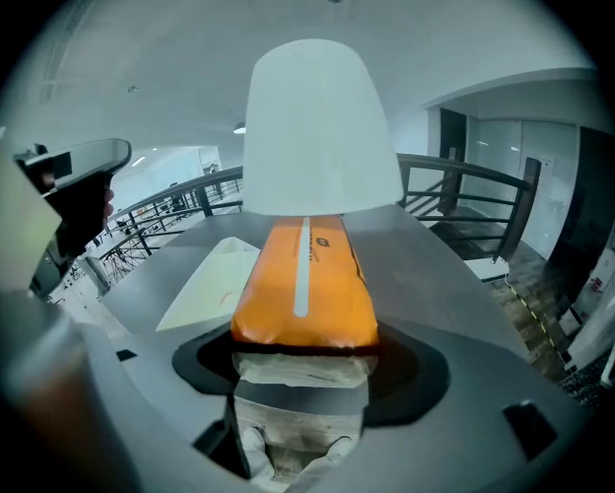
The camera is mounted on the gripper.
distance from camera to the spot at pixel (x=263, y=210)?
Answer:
14.4 cm
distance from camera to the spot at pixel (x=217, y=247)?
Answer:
29.2 cm
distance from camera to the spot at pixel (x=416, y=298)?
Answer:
25.6 cm
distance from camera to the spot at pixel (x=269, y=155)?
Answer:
12.6 cm
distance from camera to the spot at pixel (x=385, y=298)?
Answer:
27.2 cm
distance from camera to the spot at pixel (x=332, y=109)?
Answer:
10.2 cm
